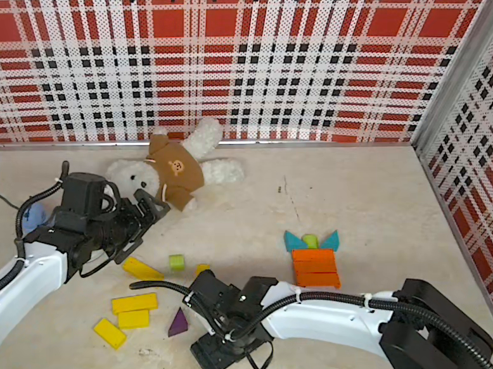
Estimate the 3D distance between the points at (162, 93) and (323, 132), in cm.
45.4
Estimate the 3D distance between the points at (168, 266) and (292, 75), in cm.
55.4
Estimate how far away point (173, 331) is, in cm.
89.7
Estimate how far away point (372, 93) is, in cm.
116.7
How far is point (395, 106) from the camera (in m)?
1.196
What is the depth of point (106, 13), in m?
0.990
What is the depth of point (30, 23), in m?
1.003
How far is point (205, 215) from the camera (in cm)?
109.3
